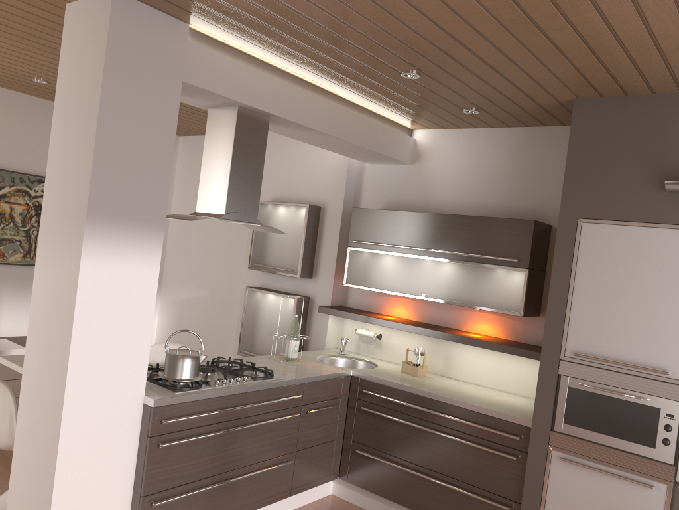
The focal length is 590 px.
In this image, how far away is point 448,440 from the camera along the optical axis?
3577 mm

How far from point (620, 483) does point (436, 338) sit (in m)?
1.60

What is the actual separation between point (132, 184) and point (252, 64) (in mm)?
998

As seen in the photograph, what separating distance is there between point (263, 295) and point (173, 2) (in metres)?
2.80

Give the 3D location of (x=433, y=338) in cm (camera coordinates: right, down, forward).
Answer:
(69, 61, 431)

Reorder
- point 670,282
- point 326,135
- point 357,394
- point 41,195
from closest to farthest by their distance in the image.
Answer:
point 670,282
point 326,135
point 357,394
point 41,195

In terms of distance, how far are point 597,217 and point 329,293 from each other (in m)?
2.24

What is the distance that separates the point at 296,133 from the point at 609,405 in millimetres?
2409

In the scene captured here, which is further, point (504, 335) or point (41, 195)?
point (41, 195)

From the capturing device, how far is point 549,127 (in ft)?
12.8

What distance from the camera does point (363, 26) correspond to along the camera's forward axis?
2.56m

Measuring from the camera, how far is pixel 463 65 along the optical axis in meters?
2.90

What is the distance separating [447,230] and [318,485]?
190 cm

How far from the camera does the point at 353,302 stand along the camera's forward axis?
4.77 meters

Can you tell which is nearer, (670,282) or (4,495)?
(670,282)

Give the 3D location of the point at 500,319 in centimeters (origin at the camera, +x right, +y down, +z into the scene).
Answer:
(110, 44, 401)

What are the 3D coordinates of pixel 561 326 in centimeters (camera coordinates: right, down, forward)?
(120, 38, 318)

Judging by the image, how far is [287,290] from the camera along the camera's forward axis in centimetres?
501

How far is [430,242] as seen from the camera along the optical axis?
4022mm

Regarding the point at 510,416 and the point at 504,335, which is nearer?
the point at 510,416

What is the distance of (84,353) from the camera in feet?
8.44

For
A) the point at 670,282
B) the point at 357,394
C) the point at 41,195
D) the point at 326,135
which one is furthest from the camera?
the point at 41,195

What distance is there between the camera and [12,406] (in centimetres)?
311
